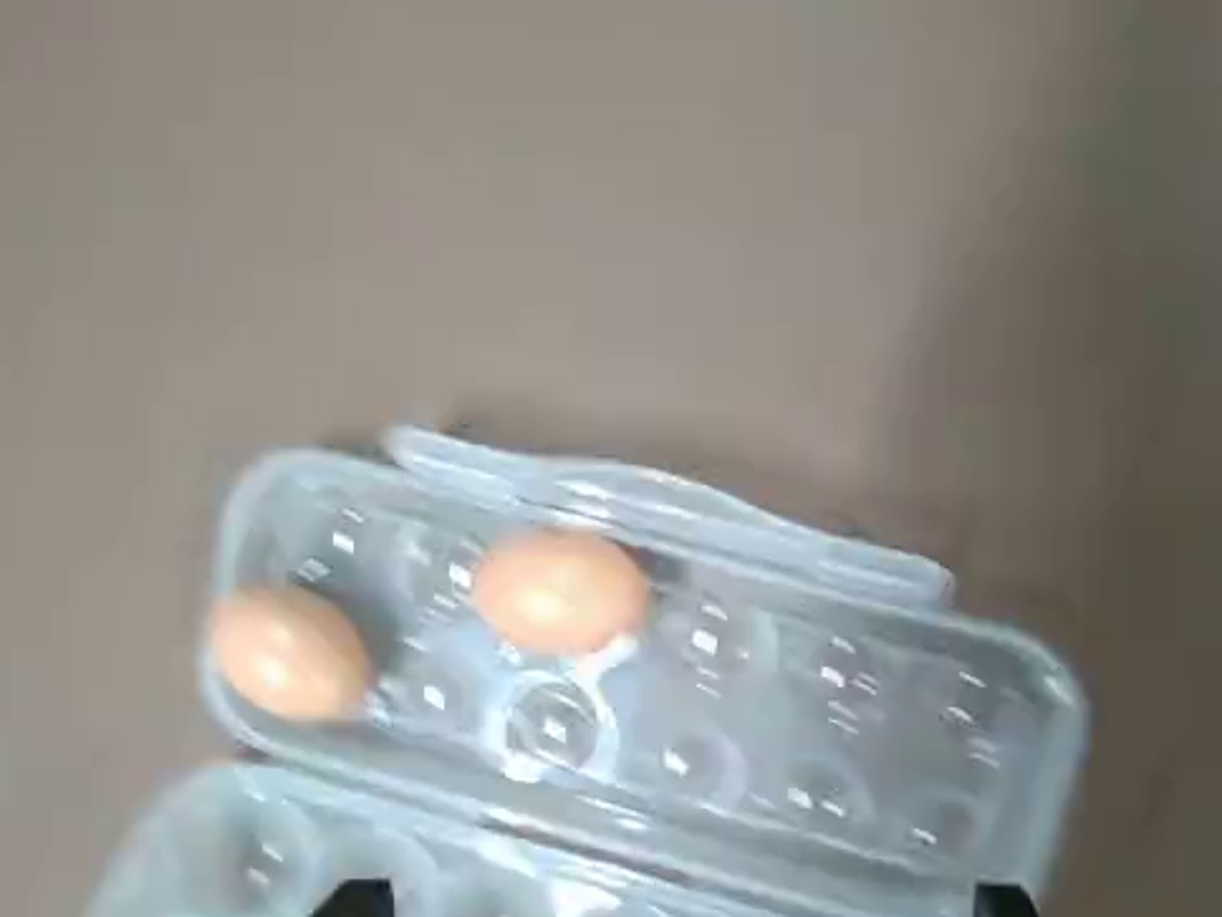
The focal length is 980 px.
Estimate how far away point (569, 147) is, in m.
0.34
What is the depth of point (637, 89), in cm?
34.0
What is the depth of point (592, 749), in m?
0.35
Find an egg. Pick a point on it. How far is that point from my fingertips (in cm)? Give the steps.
Where the fingertips would meet: pixel (689, 897), depth ≈ 15.6 cm
Egg: pixel (561, 592), depth ≈ 31.9 cm
Ahead = object depth - fingertip depth = 31.9 - 15.6 = 16.3 cm
Right of the fingertips ≈ -5.0 cm
Down from the fingertips ≈ -4.7 cm
Total distance = √(ahead² + right² + down²) = √(16.3² + (-5.0)² + (-4.7)²) = 17.7 cm
